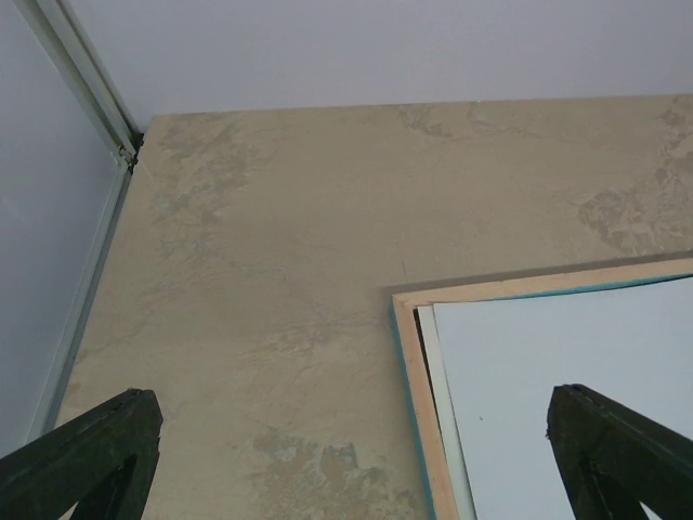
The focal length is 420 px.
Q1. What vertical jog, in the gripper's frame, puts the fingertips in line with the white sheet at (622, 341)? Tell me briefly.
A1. Move the gripper 5.1 inches down.

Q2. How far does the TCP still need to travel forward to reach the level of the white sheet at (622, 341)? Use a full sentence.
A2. The forward distance from the fingertips along the gripper's pointing direction to the white sheet at (622, 341) is 8.1 inches.

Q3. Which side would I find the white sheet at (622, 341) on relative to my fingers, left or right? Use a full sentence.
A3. To line up with the white sheet at (622, 341), the gripper must shift right.

